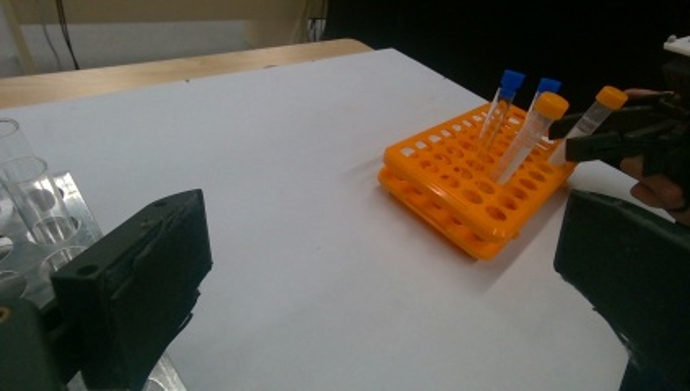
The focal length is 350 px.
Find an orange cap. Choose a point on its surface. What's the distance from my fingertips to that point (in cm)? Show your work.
Where the fingertips would meet: at (376, 201), depth ≈ 11.2 cm
Orange cap: at (552, 105), depth ≈ 25.3 cm
Forward = object depth − fingertip depth = 25.3 − 11.2 = 14.1 cm
Right of the fingertips ≈ 14.0 cm
Down from the fingertips ≈ -6.7 cm
Straight-line distance = √(forward² + right² + down²) = √(14.1² + 14.0² + (-6.7)²) = 21.0 cm
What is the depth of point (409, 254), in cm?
29.3
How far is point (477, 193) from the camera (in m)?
0.291
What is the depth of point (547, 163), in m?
0.353
